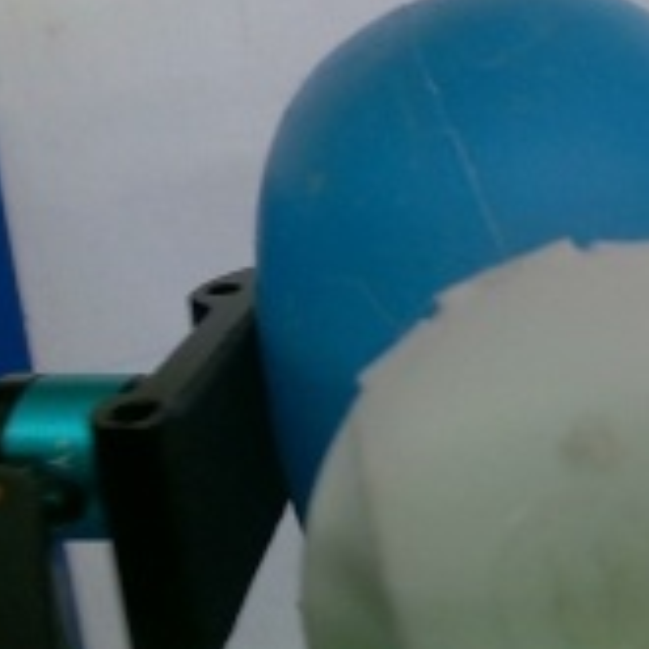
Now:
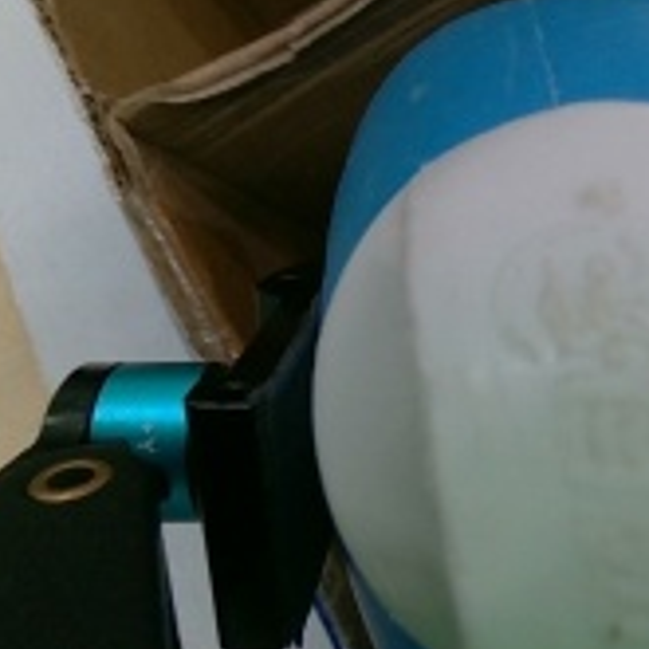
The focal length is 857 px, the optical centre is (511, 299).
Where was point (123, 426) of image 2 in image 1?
on the gripper
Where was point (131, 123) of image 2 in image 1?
moved
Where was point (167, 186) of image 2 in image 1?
moved
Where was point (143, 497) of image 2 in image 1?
on the gripper
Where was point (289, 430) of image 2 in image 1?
on the gripper
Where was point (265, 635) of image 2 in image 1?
on the gripper
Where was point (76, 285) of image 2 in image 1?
out of view
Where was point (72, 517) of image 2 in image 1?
on the gripper
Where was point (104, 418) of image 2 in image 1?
on the gripper
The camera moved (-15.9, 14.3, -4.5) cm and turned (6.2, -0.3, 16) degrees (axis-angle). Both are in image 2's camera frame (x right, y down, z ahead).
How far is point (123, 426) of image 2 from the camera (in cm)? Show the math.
Same point in image 1: it moves with the camera, so can't triangulate
Depth ≈ 8.2 cm
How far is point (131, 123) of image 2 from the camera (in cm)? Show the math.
Same point in image 1: it moved, so can't triangulate
Depth ≈ 12.0 cm
